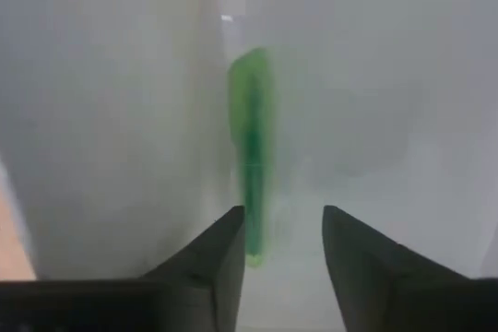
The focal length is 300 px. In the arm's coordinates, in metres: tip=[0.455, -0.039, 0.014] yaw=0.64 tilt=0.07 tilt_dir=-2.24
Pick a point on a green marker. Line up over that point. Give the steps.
Green marker: at (252, 151)
Going straight down, the gripper lands at: (285, 196)
Error right in the picture ≈ -0.014 m
Error up in the picture ≈ 0.020 m
Picture right, in the arm's axes = (cos(yaw), sin(yaw)) = (cos(0.64), sin(0.64)) = (0.802, 0.597)
Picture up, in the arm's axes = (-sin(yaw), cos(yaw)) = (-0.597, 0.802)
Move = error right * picture right + error up * picture up = -0.014 * (0.802, 0.597) + 0.020 * (-0.597, 0.802) = (-0.023, 0.008) m
Goal = tip + move = (0.455, -0.039) + (-0.023, 0.008) = (0.432, -0.031) m
Length of the move = sqrt((-0.023)^2 + 0.008^2) = 0.024 m
Lined up before moving (within 0.02 m)? 0.024 >= 0.02, so no
